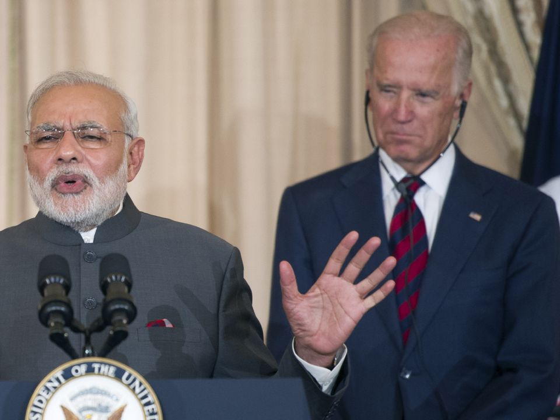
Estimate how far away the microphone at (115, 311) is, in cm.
372.6
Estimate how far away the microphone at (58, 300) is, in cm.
372.2
